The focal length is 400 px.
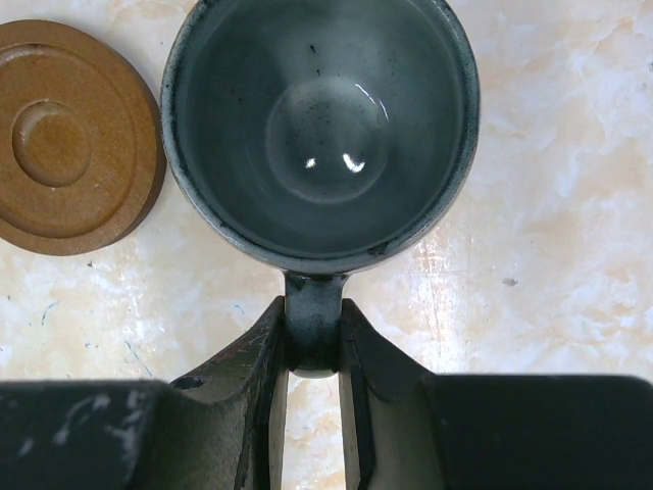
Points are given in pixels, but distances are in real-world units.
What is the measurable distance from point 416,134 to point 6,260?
0.224m

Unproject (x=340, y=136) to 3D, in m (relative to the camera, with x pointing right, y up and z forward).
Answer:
(0.005, 0.037, 0.132)

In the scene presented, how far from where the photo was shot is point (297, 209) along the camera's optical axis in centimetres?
13.1

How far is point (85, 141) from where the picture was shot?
0.633 feet

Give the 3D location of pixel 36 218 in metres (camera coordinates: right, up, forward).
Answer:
(-0.146, 0.015, 0.198)

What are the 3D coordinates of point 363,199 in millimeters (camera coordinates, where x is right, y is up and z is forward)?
(12, 16, 133)

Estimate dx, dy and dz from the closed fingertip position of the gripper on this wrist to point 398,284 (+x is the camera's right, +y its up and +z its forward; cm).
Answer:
(4.0, 0.2, 5.5)

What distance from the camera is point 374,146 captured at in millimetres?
132

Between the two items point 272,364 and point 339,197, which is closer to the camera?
point 272,364

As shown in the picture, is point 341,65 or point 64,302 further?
point 64,302

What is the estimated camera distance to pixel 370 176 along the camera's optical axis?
5.27 inches

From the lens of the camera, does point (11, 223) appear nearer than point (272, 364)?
No

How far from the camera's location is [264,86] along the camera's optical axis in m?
0.124

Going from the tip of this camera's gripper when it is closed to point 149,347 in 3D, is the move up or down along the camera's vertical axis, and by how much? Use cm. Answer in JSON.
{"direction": "down", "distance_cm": 3.4}

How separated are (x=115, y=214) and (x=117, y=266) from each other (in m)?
0.031

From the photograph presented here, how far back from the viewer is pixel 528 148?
18.8cm

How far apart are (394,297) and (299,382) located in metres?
0.070

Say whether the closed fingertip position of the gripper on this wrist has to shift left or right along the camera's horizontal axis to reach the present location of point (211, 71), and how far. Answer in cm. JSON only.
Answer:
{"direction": "left", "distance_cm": 2.8}

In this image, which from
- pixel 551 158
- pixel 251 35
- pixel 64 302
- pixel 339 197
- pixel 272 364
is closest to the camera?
pixel 272 364

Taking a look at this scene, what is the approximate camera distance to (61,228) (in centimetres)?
19.8

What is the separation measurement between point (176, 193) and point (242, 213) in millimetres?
100

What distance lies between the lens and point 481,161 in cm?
19.1

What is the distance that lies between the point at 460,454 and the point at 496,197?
182 millimetres

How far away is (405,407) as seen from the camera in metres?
0.043

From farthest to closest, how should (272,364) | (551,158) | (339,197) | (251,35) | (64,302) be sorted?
1. (64,302)
2. (551,158)
3. (339,197)
4. (251,35)
5. (272,364)

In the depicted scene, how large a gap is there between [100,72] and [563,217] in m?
0.230

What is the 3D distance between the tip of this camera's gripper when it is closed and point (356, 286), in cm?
6.0
